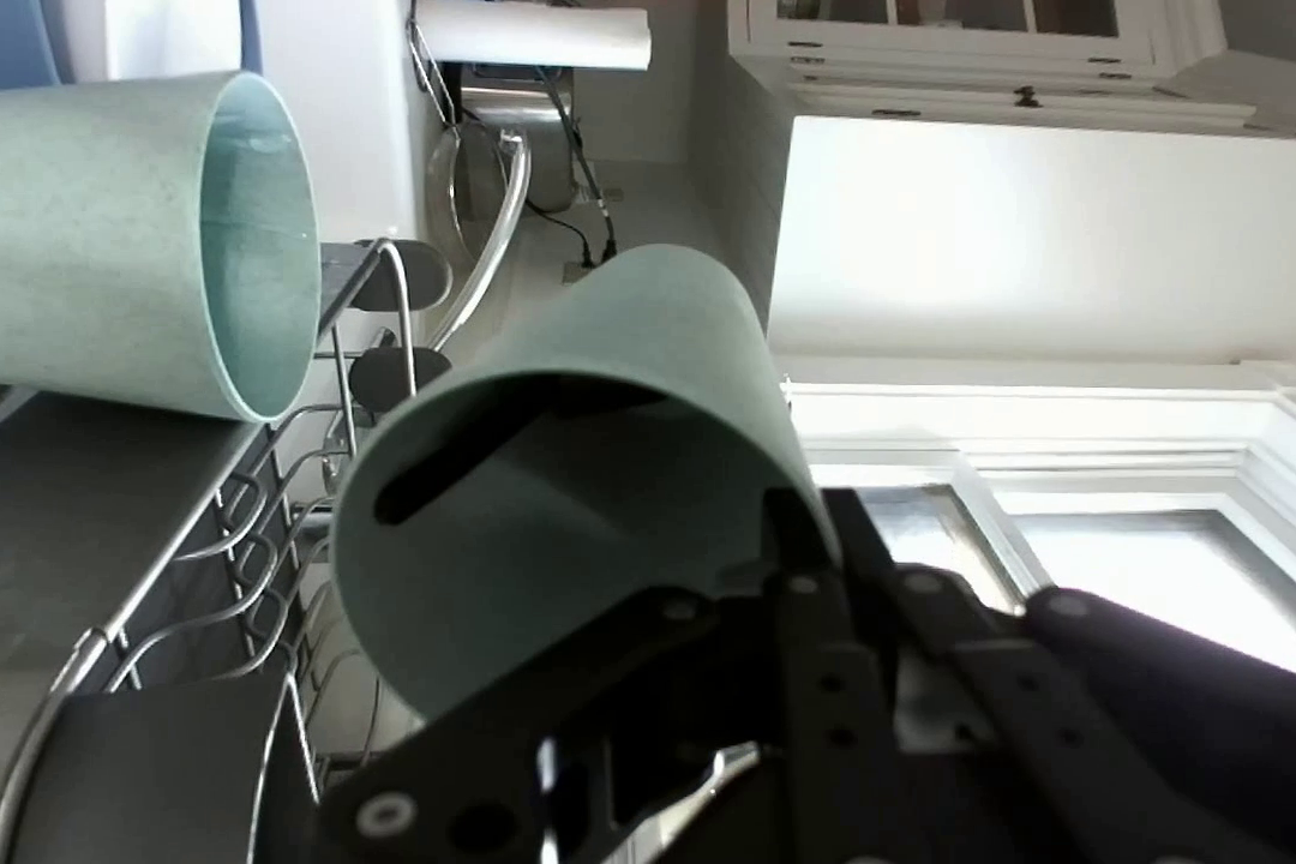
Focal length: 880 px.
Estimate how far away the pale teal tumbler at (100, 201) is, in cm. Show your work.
Physical span ~ 7.3 cm
Edges: (100, 84), (100, 397)
Span in pixels = 397 - 84 = 313 px
Distance = focal length * physical span / span in pixels = 880 * 7.3 / 313 = 20.5 cm
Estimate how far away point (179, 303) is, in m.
0.196
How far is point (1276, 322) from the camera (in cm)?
131.1
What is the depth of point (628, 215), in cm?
196.6
